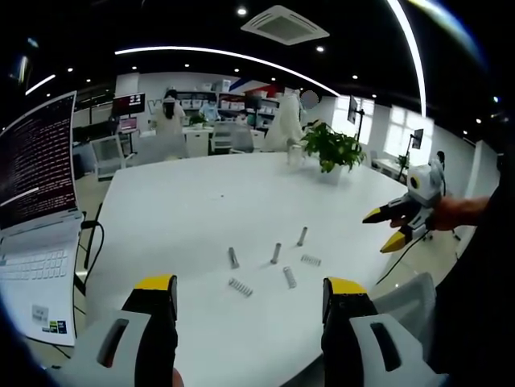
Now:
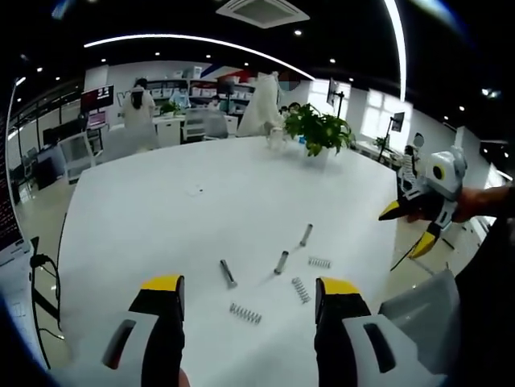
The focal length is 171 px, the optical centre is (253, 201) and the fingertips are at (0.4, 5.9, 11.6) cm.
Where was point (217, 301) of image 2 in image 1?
[221, 276]
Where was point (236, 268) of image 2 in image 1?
[241, 255]
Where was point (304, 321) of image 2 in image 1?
[288, 301]
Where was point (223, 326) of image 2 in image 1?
[222, 296]
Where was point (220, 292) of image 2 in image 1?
[224, 270]
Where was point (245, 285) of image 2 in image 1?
[245, 267]
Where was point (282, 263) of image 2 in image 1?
[276, 253]
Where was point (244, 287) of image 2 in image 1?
[244, 268]
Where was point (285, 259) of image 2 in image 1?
[278, 250]
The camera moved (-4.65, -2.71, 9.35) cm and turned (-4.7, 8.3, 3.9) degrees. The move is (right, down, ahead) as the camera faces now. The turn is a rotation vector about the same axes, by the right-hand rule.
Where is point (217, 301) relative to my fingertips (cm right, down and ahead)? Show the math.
Same point in image 1: (221, 276)
Lens distortion: too large to triangulate
Depth by eye: about 24.2 cm
Right of the camera: about -5.9 cm
Down from the camera: about 16.5 cm
Offset = (right, down, depth) - fingertips = (-5.9, 16.5, 24.2) - (0.4, 5.9, 11.6) = (-6.3, 10.6, 12.6) cm
Between the fingers? no
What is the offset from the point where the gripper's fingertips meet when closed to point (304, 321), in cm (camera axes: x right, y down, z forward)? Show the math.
Same point in image 1: (288, 301)
Lens distortion: too large to triangulate
Depth by eye: about 22.2 cm
Right of the camera: about 8.5 cm
Down from the camera: about 19.8 cm
Offset = (right, down, depth) - fingertips = (8.5, 19.8, 22.2) - (0.4, 5.9, 11.6) = (8.1, 13.9, 10.6) cm
Between the fingers? no
